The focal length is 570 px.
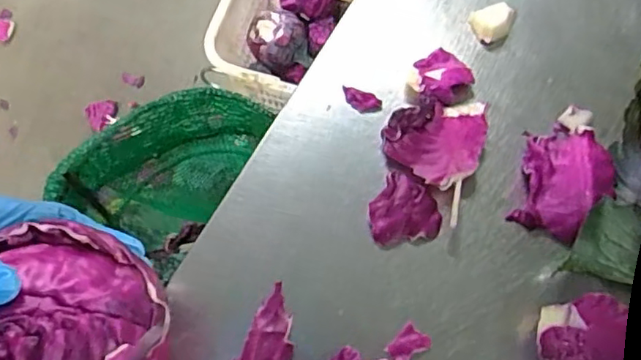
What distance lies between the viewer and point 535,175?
16.54 inches

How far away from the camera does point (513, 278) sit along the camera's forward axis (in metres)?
0.407

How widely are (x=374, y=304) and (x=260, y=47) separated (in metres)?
0.886

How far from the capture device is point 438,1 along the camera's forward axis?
486mm

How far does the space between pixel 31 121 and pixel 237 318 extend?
1.157 meters

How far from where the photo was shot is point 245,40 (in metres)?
1.237

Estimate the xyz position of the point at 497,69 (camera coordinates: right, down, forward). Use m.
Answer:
(0.143, -0.089, 0.465)

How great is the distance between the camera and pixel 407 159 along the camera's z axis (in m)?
0.427

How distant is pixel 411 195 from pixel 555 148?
0.113m

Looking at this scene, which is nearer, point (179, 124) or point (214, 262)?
point (214, 262)

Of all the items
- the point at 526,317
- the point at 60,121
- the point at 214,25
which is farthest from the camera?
the point at 60,121

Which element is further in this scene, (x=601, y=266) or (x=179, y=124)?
(x=179, y=124)

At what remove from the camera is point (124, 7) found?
1.466m

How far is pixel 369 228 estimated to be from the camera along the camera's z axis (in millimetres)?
420

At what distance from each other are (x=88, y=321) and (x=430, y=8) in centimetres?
35.7

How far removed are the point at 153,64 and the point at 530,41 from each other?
1077 mm

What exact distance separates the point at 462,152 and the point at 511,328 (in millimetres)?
128

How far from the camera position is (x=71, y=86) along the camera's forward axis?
1367 mm

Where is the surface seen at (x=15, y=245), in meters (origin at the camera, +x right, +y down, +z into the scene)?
(-0.169, 0.036, 0.317)

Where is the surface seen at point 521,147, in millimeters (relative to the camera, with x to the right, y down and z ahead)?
(154, -25, 439)

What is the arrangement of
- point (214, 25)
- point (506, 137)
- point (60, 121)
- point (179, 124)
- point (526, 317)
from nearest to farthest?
point (526, 317) < point (506, 137) < point (179, 124) < point (214, 25) < point (60, 121)

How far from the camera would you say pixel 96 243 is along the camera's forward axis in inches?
12.95
